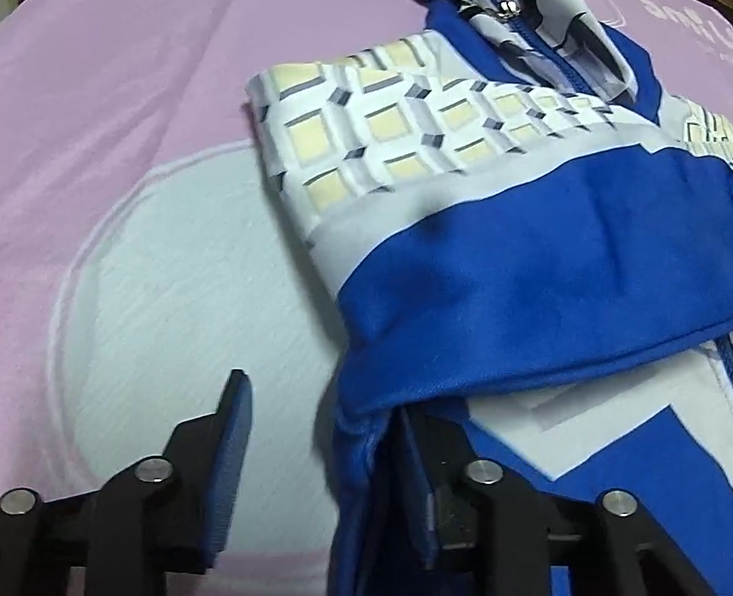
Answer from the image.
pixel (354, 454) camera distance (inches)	4.2
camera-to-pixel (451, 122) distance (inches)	6.6
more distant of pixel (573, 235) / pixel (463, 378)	pixel (573, 235)
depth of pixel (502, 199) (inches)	5.5
